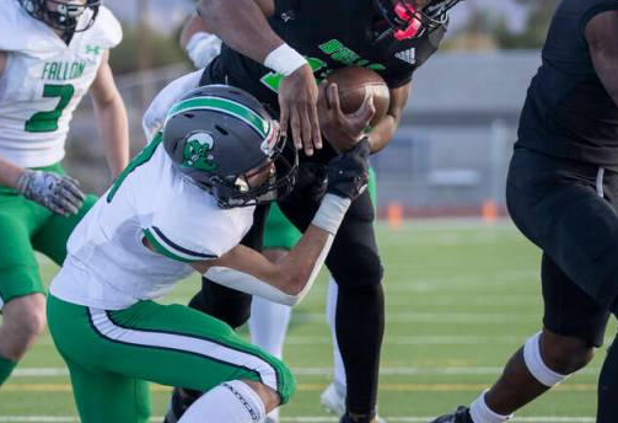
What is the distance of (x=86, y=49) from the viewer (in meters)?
12.0

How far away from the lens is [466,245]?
141 feet

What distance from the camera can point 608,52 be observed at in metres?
9.21

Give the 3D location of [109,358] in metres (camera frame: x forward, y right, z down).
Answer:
(9.38, -0.56, 0.42)

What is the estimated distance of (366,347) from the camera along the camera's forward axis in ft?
34.9

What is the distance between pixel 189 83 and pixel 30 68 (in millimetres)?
850

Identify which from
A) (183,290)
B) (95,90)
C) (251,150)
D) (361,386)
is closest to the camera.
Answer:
(251,150)

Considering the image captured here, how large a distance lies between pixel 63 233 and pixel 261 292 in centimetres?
276

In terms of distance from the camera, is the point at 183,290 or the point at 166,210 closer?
the point at 166,210

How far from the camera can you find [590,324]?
33.1ft

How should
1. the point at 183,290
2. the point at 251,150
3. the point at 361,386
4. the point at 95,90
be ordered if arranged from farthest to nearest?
the point at 183,290 > the point at 95,90 > the point at 361,386 > the point at 251,150

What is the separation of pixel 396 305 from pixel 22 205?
47.6ft

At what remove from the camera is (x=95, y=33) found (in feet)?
39.5

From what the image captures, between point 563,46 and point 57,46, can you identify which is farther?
point 57,46

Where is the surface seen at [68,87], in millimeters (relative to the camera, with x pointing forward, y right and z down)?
(12008, -872, -447)

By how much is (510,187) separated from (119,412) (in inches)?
54.6

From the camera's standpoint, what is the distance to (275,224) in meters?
13.6

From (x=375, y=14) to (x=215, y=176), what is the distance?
3.76 ft

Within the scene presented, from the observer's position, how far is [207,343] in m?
9.32

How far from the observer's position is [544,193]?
31.9 ft

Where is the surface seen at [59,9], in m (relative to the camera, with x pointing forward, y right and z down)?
(11.55, -0.87, -0.70)

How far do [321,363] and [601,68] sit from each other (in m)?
9.72

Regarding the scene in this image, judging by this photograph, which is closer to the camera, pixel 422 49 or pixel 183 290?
pixel 422 49
